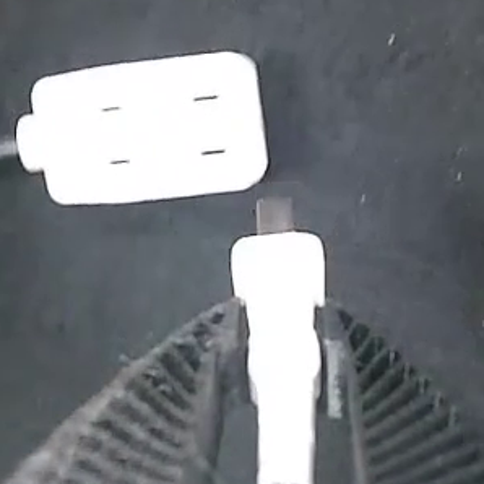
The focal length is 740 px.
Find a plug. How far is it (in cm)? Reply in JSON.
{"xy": [280, 273], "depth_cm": 12.8}
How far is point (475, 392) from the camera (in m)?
0.194
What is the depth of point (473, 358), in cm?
19.2
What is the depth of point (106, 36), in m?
0.177
